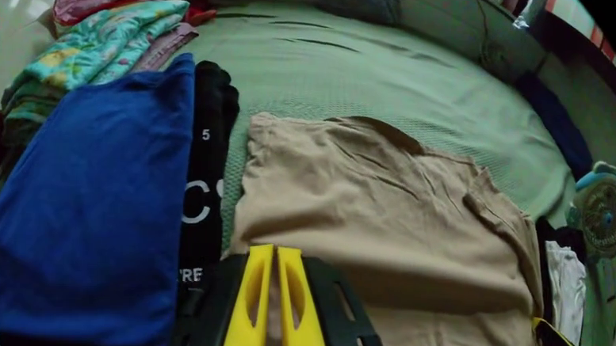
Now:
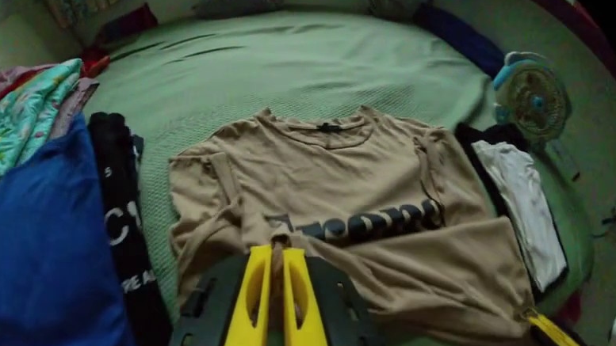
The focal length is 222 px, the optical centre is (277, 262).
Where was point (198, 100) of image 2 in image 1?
[307, 90]
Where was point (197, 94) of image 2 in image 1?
[306, 83]
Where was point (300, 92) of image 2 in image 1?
[411, 124]
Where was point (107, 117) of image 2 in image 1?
[219, 71]
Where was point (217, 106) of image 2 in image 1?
[327, 105]
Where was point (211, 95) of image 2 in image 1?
[321, 90]
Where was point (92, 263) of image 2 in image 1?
[154, 235]
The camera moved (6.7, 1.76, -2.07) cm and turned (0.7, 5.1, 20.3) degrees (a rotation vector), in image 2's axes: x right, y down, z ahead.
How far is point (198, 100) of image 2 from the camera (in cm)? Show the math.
Same point in image 1: (307, 90)
Lens distortion: too large to triangulate
Depth ≈ 34.1 cm
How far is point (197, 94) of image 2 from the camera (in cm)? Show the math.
Same point in image 1: (306, 83)
Lens distortion: too large to triangulate
Depth ≈ 34.9 cm
